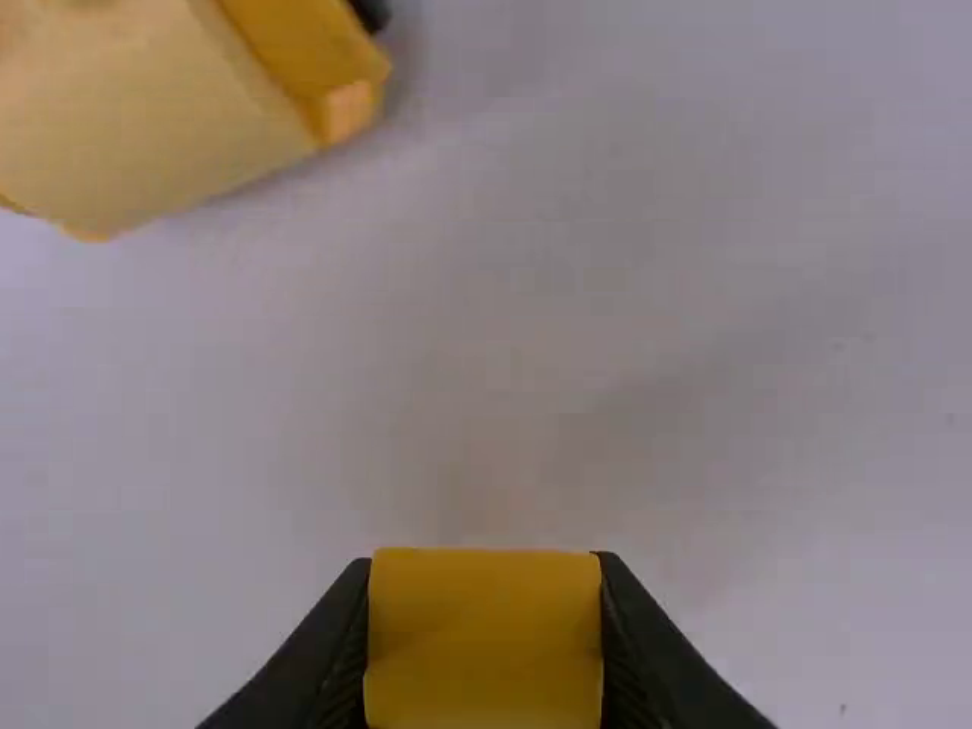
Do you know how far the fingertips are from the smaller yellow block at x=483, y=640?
approx 1.7 cm
